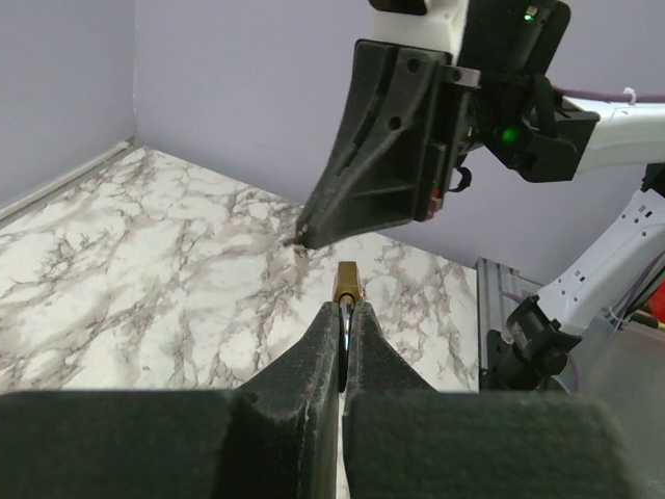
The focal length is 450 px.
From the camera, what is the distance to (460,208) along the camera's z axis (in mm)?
855

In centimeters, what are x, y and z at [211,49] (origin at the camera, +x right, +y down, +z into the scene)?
(-21.3, -35.4, 81.8)

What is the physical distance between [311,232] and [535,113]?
0.686ft

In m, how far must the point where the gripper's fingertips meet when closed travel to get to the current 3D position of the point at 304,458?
0.10

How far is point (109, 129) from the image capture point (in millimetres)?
866

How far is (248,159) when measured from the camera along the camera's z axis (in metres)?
0.92

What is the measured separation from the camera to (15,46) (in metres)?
0.62

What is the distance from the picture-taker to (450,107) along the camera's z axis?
0.873ft

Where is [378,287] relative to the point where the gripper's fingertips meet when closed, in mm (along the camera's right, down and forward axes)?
(74, 44, 610)

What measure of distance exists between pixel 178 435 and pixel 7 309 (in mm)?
637

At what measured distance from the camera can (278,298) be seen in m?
0.68

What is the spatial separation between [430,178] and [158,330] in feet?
1.44

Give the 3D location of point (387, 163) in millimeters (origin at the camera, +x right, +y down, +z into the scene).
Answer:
(33, -51, 269)

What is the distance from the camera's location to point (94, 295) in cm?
59.9

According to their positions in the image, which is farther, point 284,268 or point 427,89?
point 284,268

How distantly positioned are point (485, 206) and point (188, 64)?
609 millimetres

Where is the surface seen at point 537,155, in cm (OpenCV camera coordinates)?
(15.9, -7.3, 33.7)

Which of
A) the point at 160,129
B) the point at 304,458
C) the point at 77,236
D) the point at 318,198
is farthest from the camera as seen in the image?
the point at 160,129

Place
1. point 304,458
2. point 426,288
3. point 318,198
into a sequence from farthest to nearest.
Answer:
point 426,288 → point 318,198 → point 304,458

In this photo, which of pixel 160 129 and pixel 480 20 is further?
pixel 160 129

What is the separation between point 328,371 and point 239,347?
20.62 inches

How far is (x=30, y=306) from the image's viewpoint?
0.56 meters

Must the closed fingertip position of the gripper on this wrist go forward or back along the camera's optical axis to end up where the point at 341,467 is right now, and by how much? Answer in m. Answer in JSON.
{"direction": "back", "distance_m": 0.095}

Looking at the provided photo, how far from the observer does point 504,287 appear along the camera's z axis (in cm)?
85.0

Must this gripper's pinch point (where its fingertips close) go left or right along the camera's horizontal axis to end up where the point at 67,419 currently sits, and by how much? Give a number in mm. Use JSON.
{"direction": "left", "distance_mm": 25}

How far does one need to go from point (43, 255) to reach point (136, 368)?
230 mm

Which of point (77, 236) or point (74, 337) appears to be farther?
point (77, 236)
